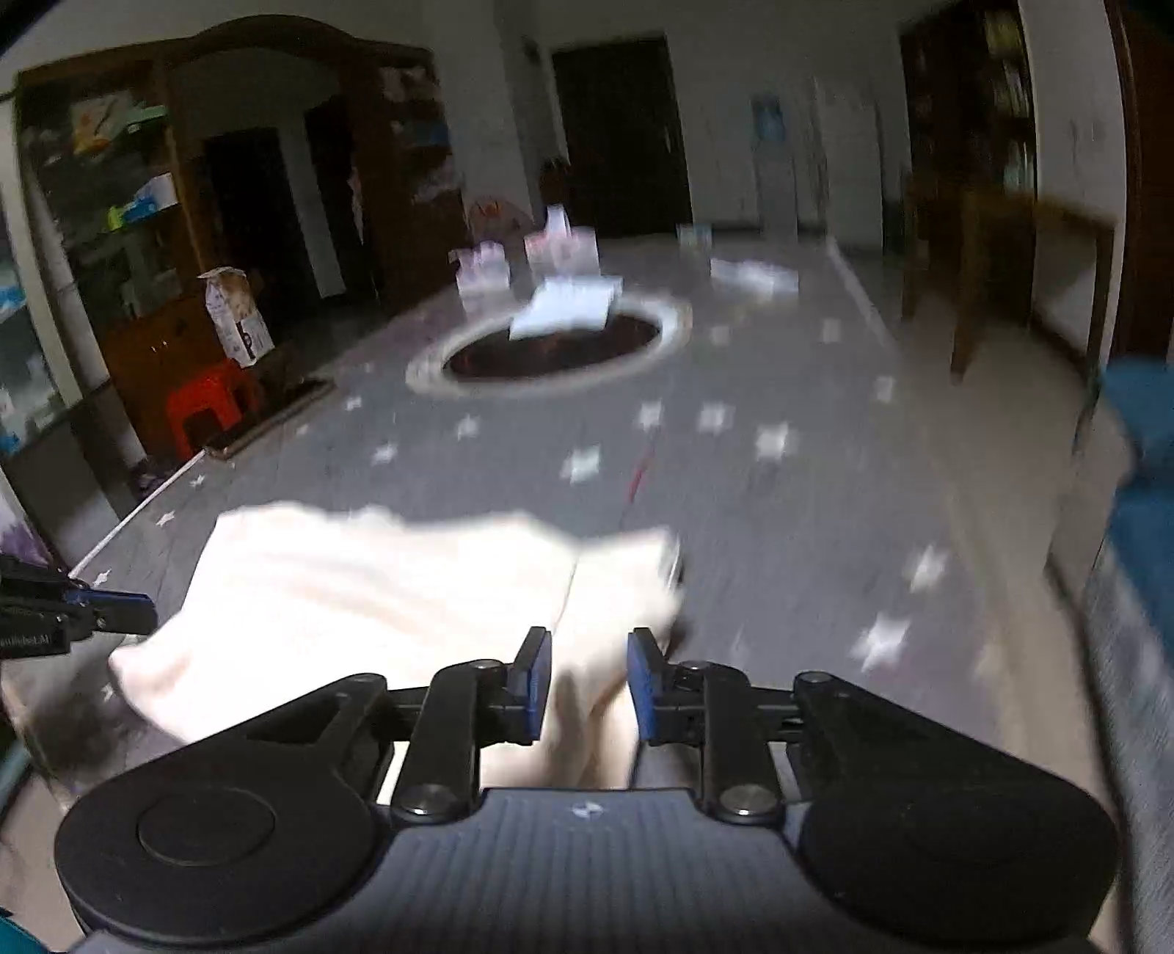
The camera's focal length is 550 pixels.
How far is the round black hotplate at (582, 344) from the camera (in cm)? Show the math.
True size ≈ 22.8 cm
Endpoints: (445, 363), (658, 335)
Size in the image = sqrt((658 - 445)^2 + (363 - 335)^2) = 215 px
Distance = focal length * true size / size in the image = 550 * 22.8 / 215 = 58.3 cm
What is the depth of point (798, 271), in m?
0.684
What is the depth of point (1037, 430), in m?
1.429
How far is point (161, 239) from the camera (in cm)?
170.7
